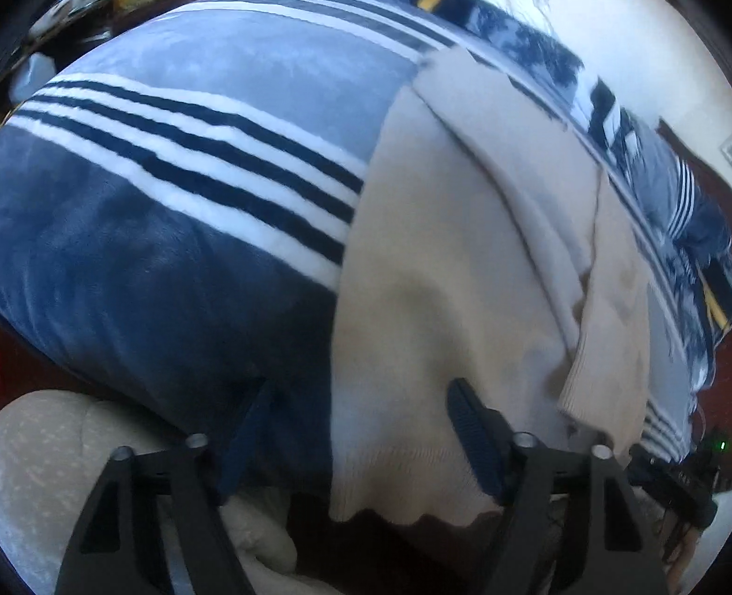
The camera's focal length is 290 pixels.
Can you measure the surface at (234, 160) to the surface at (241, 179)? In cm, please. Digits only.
1.7
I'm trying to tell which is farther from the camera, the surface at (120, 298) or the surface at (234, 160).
surface at (234, 160)
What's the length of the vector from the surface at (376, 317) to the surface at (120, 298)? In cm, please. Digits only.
12.5
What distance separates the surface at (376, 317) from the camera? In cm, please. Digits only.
13.4
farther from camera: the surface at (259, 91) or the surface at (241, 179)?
surface at (259, 91)
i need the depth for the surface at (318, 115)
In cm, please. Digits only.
18.2
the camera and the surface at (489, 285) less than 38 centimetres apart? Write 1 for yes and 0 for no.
1
